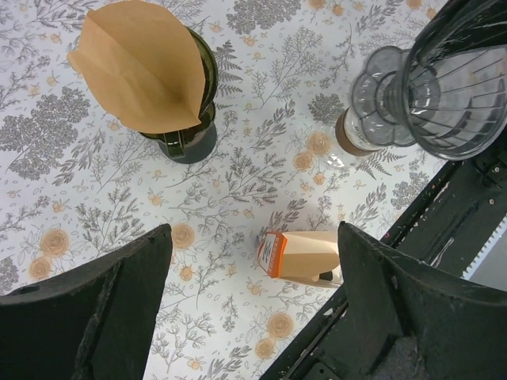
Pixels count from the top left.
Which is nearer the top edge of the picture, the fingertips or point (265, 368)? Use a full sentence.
The fingertips are nearer the top of the picture than point (265, 368).

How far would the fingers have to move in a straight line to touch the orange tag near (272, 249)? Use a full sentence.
From the end effector fingertips to the orange tag near (272, 249) it is 9.2 inches.

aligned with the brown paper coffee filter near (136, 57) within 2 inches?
no

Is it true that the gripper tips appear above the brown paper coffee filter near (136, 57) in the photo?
No.

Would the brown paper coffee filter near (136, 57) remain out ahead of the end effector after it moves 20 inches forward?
no

